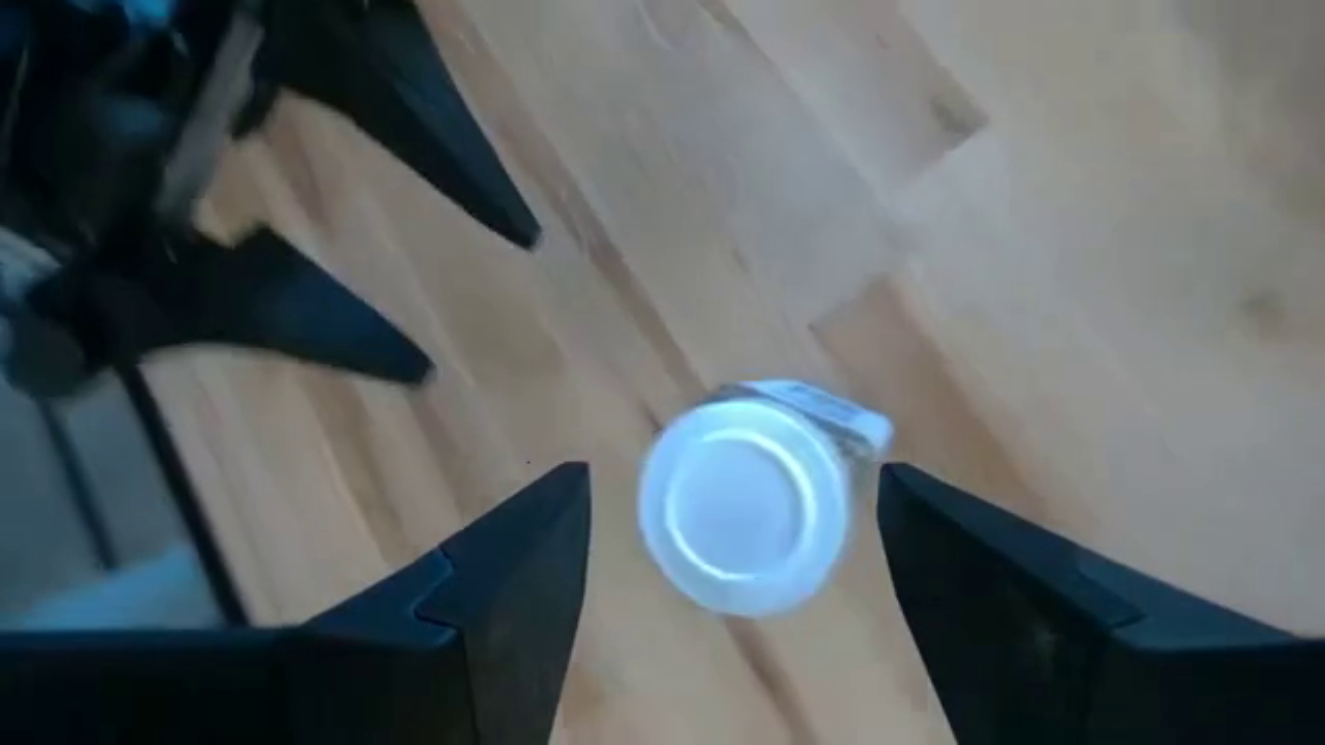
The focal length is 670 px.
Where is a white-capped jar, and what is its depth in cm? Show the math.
Position in the image: (760, 462)
Endpoints: (653, 449), (848, 535)
Size in pixels = √((848 - 653)² + (535 - 449)²) = 213 px
Physical size ≈ 4.5 cm
Depth = focal length · physical size / size in pixels = 670 · 4.5 / 213 = 14.2 cm
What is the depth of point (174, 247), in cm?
18.5
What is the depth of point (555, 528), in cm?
8.4
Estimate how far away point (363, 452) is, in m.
0.318
